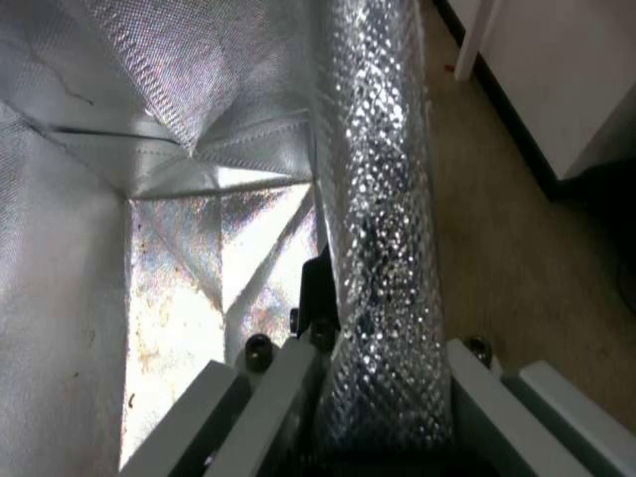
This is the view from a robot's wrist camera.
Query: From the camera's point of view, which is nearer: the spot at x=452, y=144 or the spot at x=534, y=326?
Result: The spot at x=534, y=326 is the nearer one.
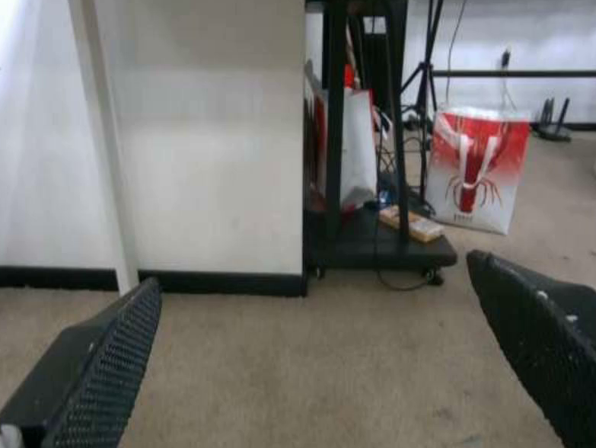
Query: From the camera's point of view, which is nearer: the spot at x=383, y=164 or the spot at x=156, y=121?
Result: The spot at x=156, y=121 is the nearer one.
